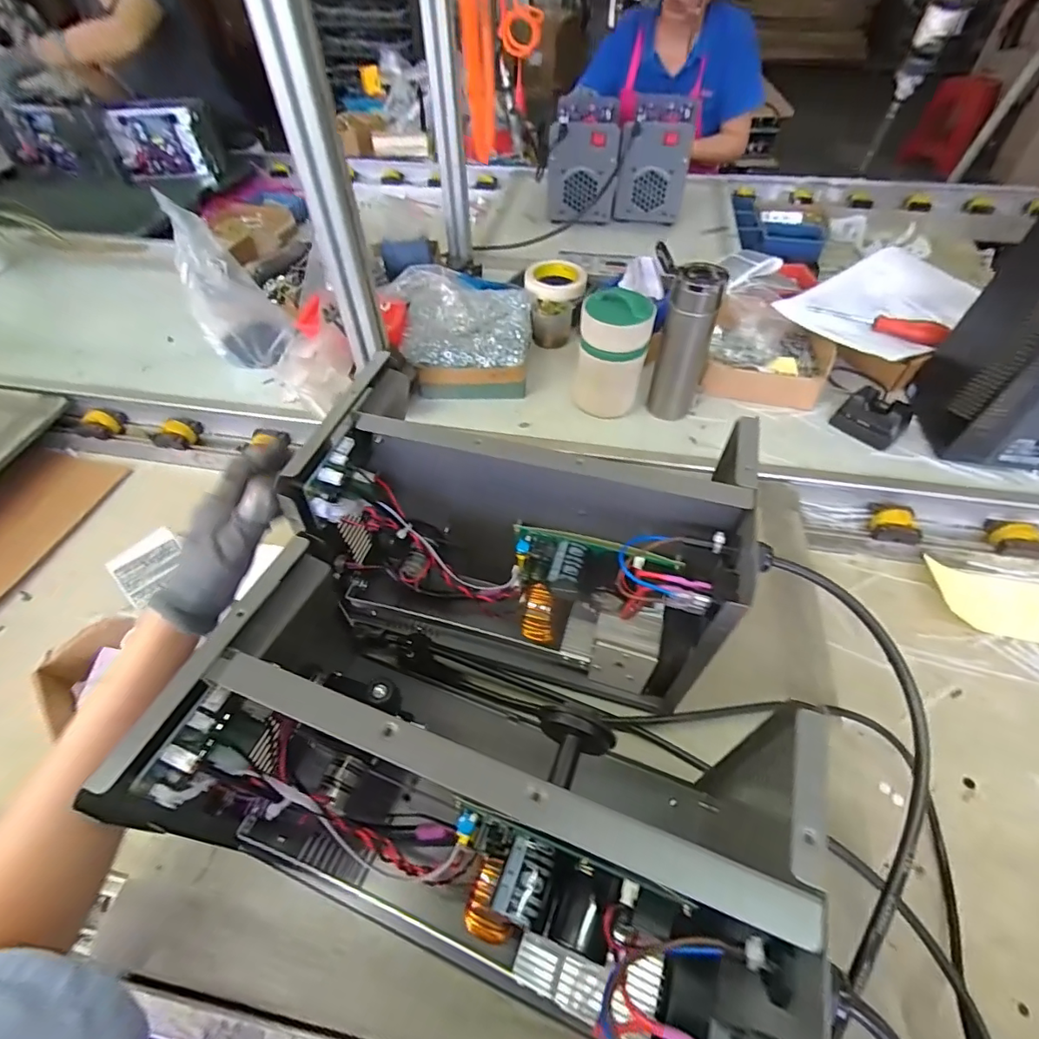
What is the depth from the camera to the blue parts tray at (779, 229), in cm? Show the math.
Edges: (734, 217), (825, 242)
Real size parallel to the image plane ≈ 24.3 cm
Apparent size = √((825 − 734)² + (242 − 217)²) = 94 px
Focal length ≈ 500 px
Depth = focal length × real size / apparent size = 500 × 24.3 / 94 = 129.3 cm
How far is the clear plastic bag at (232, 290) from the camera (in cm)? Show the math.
Edges: (151, 189), (289, 344)
Real size parallel to the image plane ≈ 31.5 cm
Apparent size = √((289 − 151)² + (344 − 189)²) = 208 px
Depth = focal length × real size / apparent size = 500 × 31.5 / 208 = 75.7 cm
